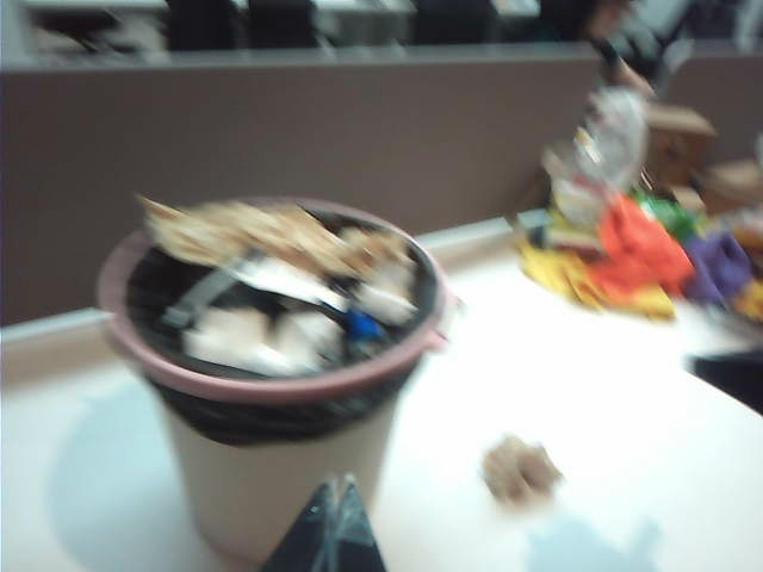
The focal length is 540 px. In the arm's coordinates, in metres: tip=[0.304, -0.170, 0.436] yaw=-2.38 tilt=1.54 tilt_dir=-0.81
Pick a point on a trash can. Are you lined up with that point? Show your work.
Trash can: at (273, 358)
Going straight down, the gripper lands: below the image
Gap right in the image ≈ -0.063 m
Gap up in the image ≈ 0.241 m
Image right, in the arm's axes = (cos(yaw), sin(yaw)) = (cos(-2.38), sin(-2.38)) = (-0.724, -0.690)
Image up, in the arm's axes = (-sin(yaw), cos(yaw)) = (0.690, -0.724)
Move = gap right * image right + gap up * image up = -0.063 * (-0.724, -0.690) + 0.241 * (0.690, -0.724) = (0.212, -0.131) m
New position = tip + move = (0.304, -0.170) + (0.212, -0.131) = (0.516, -0.301) m
Distance to move = sqrt(0.212^2 + (-0.131)^2) = 0.249 m
Lined up (within 0.02 m)? 0.249 >= 0.02, so no
